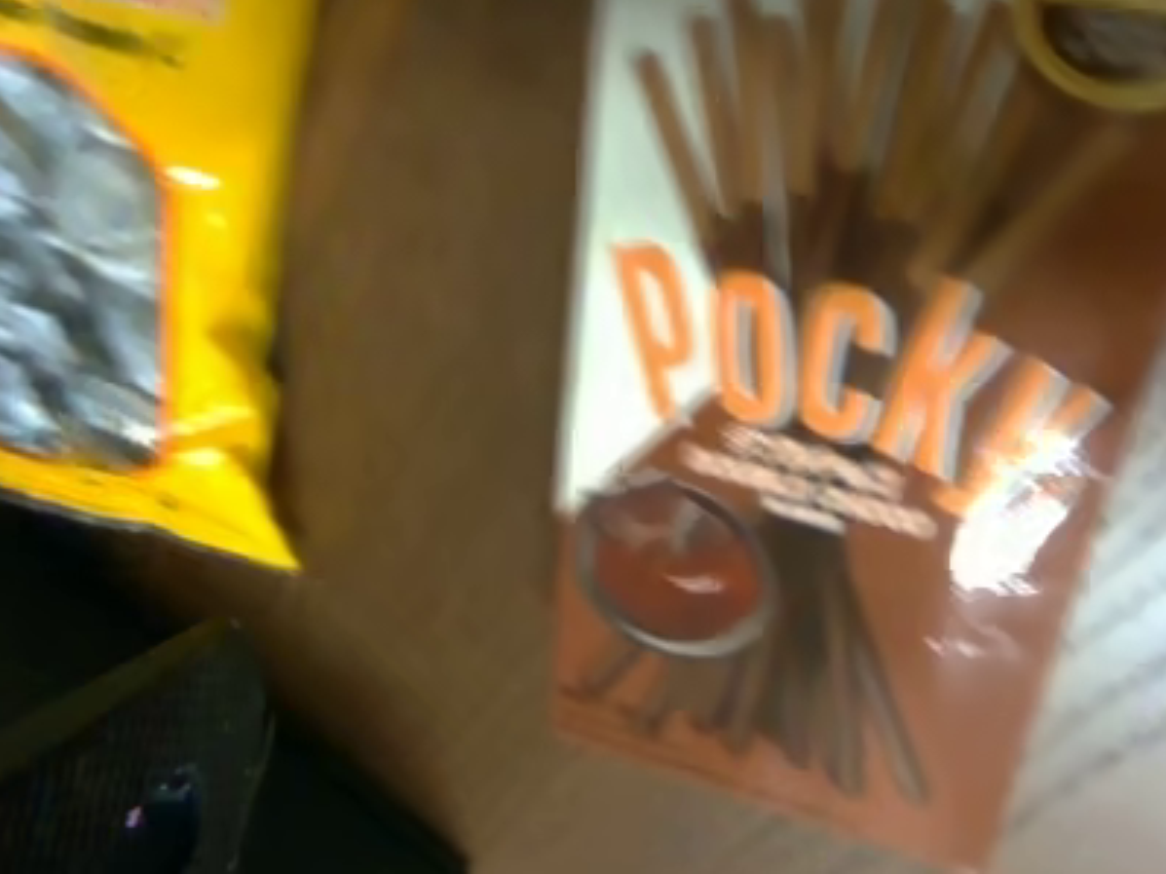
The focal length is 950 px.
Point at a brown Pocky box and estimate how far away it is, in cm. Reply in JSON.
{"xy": [939, 10], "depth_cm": 10.7}
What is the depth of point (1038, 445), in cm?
12.1
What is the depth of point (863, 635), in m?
0.139
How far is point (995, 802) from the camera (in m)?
0.144
